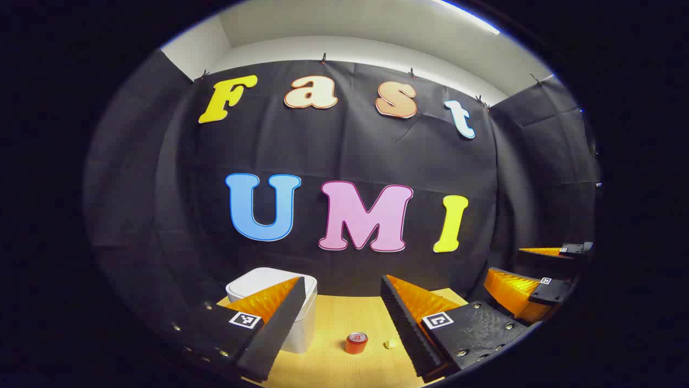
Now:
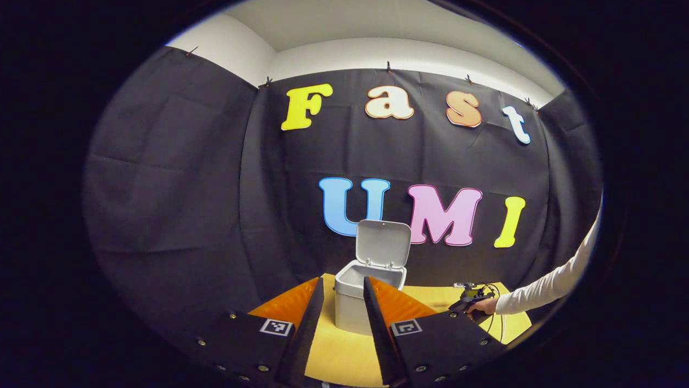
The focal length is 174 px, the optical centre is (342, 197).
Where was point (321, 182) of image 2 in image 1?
[227, 179]
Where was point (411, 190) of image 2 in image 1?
[325, 187]
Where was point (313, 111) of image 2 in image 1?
[232, 102]
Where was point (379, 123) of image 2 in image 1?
[296, 113]
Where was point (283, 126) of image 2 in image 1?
[200, 119]
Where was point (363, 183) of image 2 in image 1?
[271, 179]
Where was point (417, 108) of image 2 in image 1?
[342, 97]
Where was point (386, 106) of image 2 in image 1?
[308, 95]
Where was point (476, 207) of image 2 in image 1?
[406, 207]
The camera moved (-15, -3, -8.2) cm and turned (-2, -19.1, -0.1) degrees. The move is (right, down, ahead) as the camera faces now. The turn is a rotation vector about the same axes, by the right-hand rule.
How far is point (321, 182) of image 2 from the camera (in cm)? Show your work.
Same point in image 1: (227, 179)
Lens distortion: too large to triangulate
Depth ≈ 82.5 cm
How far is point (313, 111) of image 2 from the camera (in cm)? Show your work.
Same point in image 1: (232, 102)
Lens distortion: too large to triangulate
Depth ≈ 79.2 cm
